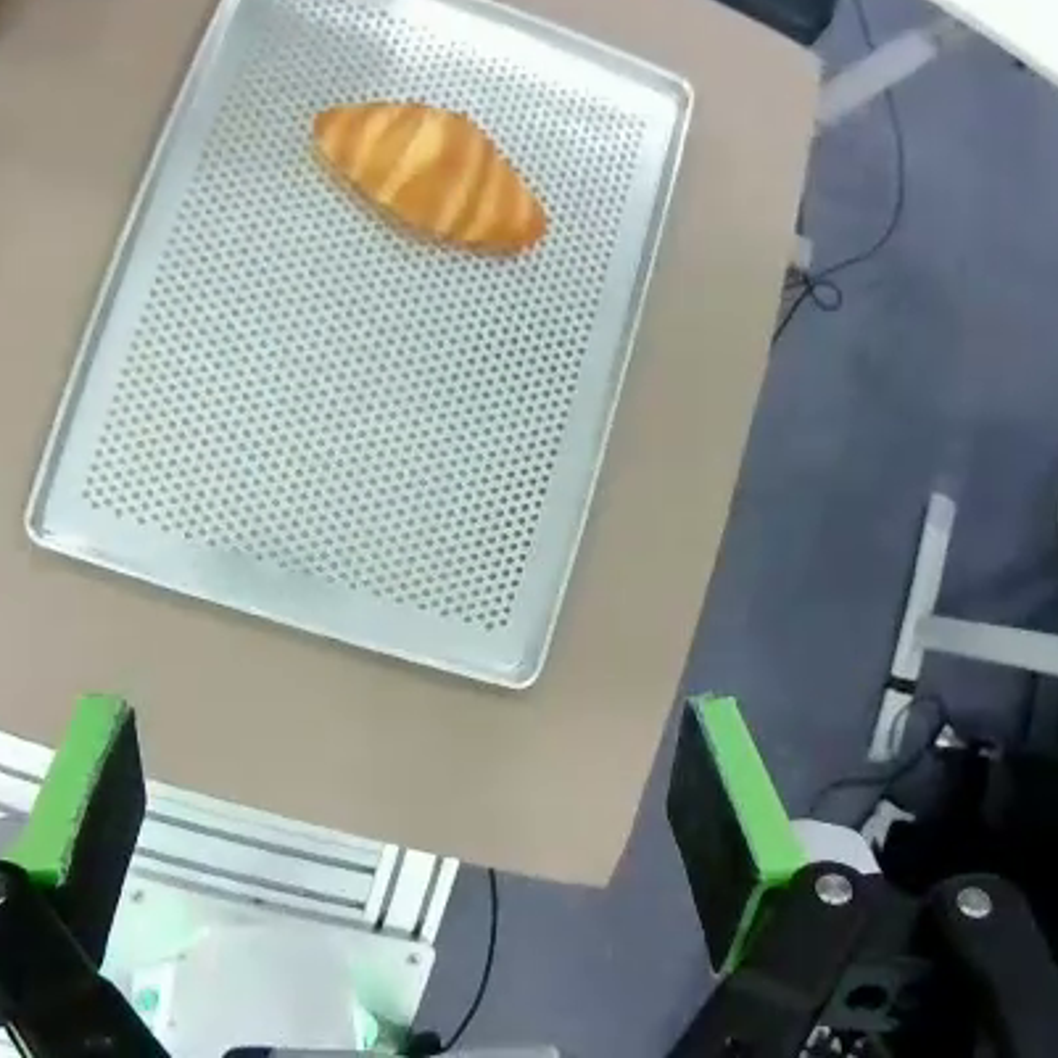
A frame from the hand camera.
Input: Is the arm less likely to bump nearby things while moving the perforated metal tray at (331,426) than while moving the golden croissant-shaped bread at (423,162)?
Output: No
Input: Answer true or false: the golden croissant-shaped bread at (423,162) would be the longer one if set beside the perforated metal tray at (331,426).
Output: False
